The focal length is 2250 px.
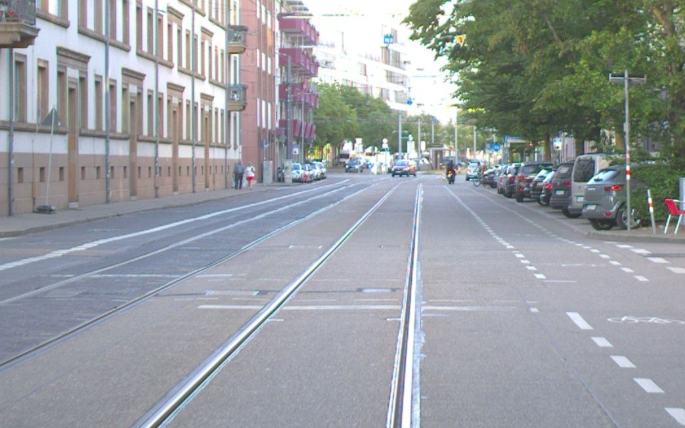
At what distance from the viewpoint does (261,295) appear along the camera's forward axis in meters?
22.3

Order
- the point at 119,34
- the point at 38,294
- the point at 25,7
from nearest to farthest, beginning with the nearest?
the point at 38,294 < the point at 25,7 < the point at 119,34

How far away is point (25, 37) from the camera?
189 ft

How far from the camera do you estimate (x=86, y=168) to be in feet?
220

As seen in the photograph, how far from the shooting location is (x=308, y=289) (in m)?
23.4

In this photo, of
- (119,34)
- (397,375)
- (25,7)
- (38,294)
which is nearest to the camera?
(397,375)

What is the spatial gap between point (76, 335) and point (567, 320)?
4.34 m

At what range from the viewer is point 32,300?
71.1 ft

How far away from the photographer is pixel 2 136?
4817 cm

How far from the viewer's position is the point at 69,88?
213 ft

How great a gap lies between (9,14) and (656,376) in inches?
1666

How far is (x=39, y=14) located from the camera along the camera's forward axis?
55561mm

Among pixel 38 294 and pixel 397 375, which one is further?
pixel 38 294

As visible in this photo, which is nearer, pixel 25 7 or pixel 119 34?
pixel 25 7

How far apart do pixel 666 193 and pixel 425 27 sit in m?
21.5

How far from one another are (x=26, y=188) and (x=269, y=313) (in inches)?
1504

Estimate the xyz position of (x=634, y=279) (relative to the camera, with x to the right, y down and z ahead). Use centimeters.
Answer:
(340, 76, 2610)

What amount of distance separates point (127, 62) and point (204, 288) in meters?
52.9

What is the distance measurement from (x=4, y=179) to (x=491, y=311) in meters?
29.3

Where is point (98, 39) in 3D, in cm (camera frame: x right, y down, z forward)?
(-741, -528, 6894)

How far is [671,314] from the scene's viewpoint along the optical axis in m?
20.6

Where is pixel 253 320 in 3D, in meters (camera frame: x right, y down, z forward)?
(-0.75, 0.90, 19.06)
